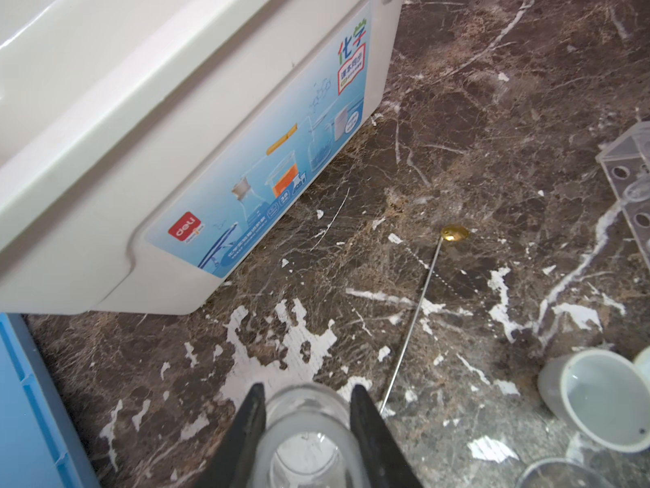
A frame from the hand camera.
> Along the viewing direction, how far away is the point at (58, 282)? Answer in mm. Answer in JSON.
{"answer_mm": 107}
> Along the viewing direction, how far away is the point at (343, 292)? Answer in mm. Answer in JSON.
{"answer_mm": 224}
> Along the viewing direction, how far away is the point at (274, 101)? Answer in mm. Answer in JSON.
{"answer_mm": 152}
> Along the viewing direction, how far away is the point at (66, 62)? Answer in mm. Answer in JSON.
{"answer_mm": 214}
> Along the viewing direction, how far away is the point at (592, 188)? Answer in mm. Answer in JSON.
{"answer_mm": 231}
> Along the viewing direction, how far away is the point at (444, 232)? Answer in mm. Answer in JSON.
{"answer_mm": 226}
